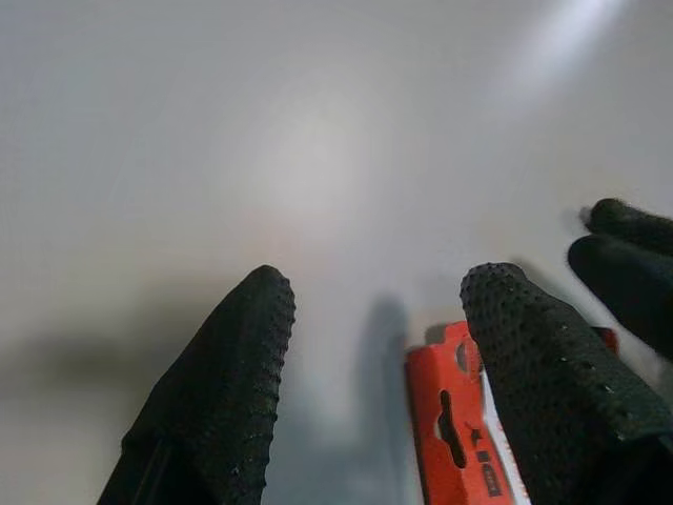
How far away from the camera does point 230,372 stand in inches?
2.57

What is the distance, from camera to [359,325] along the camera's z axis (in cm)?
16.7

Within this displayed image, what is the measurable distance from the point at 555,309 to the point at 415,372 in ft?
0.288

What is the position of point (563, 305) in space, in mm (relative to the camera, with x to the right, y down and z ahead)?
(39, 9, 75)

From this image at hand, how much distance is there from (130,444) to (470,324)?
7.4 centimetres

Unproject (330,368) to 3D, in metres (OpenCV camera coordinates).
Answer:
(-0.003, 0.042, 0.156)

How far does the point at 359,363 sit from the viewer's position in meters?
0.161

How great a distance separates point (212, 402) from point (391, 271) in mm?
129

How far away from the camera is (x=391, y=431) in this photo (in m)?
0.154

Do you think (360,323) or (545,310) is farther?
(360,323)

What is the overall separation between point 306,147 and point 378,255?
0.202 ft

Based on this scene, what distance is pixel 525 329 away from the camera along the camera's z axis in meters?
0.075

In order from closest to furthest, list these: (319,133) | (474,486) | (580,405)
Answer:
(580,405)
(474,486)
(319,133)

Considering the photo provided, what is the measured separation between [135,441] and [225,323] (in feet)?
0.073

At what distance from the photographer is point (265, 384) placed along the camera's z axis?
74mm

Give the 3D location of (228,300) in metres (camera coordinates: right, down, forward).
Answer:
(-0.022, 0.009, 0.083)

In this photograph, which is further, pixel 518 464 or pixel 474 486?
pixel 474 486

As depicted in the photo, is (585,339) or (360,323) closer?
(585,339)

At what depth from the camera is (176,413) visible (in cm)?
6.0

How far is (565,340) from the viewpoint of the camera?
67mm

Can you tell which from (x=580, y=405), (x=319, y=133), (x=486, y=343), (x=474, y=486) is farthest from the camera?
(x=319, y=133)

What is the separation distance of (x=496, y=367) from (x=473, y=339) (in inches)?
0.57

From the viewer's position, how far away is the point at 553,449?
0.212 feet
